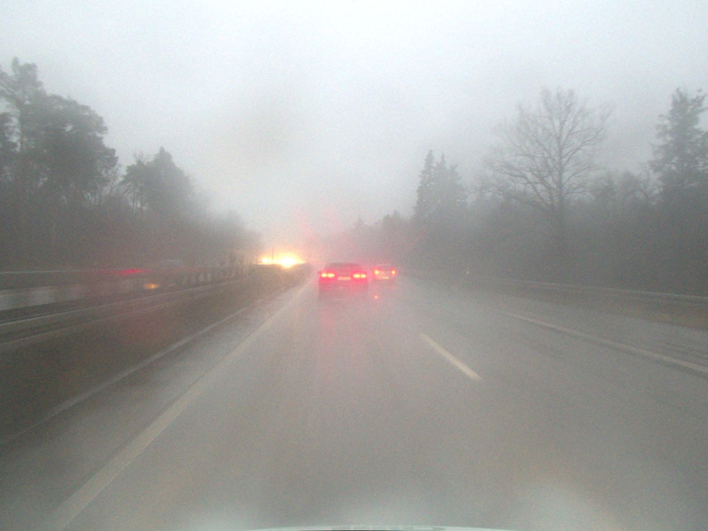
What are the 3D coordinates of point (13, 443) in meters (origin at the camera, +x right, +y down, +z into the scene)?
(-2.71, 1.35, 5.68)

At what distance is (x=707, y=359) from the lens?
18725 mm

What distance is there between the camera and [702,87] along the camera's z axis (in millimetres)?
18584

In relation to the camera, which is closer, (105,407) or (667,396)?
(105,407)

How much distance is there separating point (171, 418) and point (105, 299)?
478 centimetres

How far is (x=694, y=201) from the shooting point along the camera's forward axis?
1895 cm

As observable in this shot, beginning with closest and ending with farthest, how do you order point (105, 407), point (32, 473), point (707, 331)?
point (32, 473) < point (105, 407) < point (707, 331)

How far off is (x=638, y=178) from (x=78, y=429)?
55.0ft

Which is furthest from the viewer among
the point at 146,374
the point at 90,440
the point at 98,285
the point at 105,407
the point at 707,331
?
the point at 707,331

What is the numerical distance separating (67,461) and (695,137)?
17932mm

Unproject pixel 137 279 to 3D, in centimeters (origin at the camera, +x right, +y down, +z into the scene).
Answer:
(-440, 27, 1449)

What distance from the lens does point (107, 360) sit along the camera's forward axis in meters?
9.18

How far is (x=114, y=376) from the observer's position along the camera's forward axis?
8420 mm

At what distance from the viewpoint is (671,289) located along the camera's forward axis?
19.2m

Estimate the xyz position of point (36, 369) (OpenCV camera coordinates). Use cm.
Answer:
(-335, 105, 753)

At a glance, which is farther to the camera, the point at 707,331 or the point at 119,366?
the point at 707,331

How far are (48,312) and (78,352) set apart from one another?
4.55 ft

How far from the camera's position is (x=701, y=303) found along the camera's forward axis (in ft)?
62.1

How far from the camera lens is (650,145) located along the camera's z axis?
62.9ft

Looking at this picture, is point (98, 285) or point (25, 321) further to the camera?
point (98, 285)

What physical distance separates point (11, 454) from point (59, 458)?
1.26 feet

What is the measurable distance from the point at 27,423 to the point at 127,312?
575 cm

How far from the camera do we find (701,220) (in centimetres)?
1892
